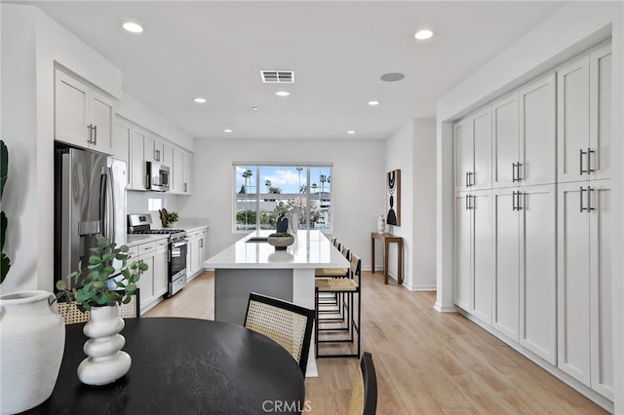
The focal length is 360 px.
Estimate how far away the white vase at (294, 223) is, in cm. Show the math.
Edges: (294, 209), (294, 235)
Real size ≈ 31.2 cm
Apparent size = 235 - 209 = 26 px
Depth = focal length * real size / apparent size = 360 * 31.2 / 26 = 432.0 cm
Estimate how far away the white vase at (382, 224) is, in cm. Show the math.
Edges: (381, 214), (381, 233)
Real size ≈ 35.9 cm
Apparent size = 233 - 214 = 19 px
Depth = focal length * real size / apparent size = 360 * 35.9 / 19 = 680.2 cm
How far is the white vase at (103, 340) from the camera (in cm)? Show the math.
Edges: (103, 306), (103, 385)
Real size ≈ 22.4 cm
Apparent size = 385 - 306 = 79 px
Depth = focal length * real size / apparent size = 360 * 22.4 / 79 = 102.1 cm
